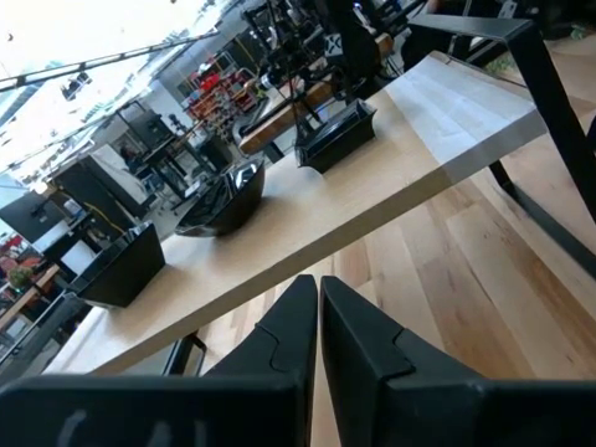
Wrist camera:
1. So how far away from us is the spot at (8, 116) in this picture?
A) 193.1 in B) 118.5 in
B
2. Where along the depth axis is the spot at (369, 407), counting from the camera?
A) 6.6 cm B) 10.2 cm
A
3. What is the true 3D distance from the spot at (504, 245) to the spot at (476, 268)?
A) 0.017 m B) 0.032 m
B
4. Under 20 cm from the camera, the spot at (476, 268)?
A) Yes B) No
B
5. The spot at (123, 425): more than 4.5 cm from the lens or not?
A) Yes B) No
B
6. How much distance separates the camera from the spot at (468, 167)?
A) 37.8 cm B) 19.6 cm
B
